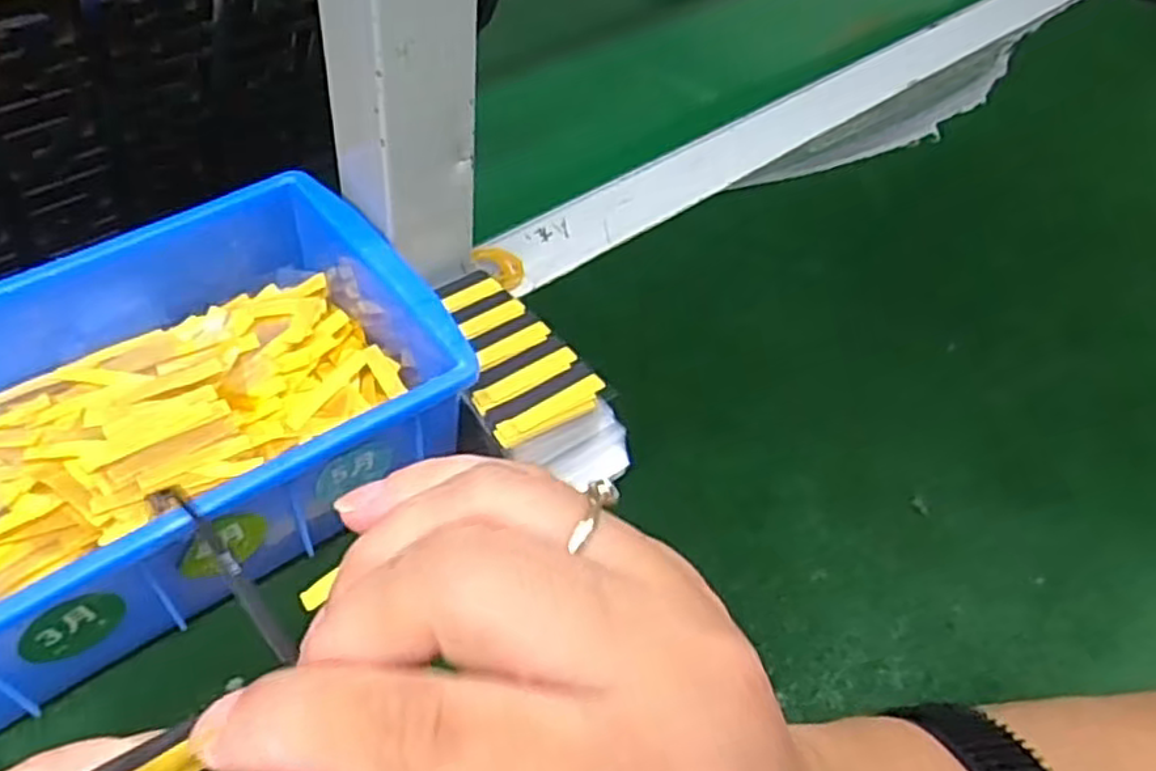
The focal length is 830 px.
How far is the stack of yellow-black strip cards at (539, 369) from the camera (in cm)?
33.3
